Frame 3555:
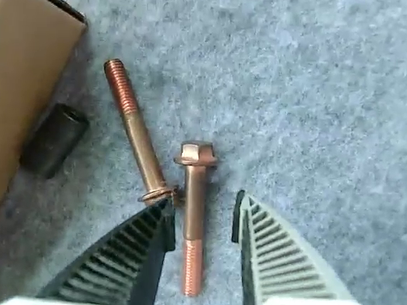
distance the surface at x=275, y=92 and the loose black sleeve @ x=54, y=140 about 101mm
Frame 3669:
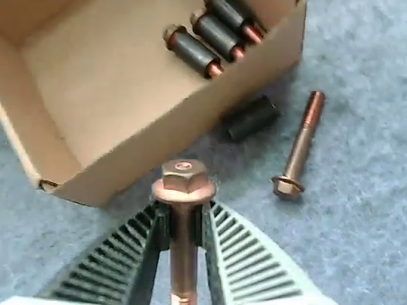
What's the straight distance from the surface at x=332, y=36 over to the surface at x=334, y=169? about 94mm
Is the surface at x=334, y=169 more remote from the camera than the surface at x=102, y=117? no
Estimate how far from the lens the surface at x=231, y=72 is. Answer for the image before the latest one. about 157mm
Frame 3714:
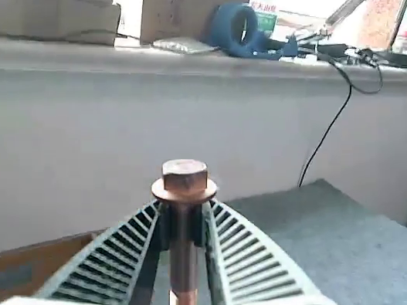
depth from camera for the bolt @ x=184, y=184 about 106mm
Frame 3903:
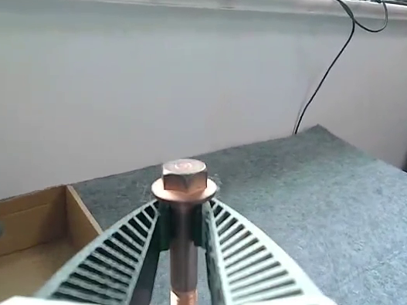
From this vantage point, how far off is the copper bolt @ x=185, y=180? about 114mm
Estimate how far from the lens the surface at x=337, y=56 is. about 717mm
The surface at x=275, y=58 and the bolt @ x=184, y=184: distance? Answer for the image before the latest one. about 536mm
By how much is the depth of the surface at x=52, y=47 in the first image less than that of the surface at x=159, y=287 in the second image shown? 73mm
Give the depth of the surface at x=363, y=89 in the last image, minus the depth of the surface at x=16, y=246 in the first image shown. 655mm
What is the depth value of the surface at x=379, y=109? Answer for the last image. about 914mm
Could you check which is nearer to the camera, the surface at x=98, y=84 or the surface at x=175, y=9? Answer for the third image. the surface at x=98, y=84
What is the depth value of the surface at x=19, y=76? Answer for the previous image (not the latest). about 399mm
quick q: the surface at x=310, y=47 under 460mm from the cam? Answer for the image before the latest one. no
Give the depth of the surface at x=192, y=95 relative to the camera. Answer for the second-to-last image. about 553mm
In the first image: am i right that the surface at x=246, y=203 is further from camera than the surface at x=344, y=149 no
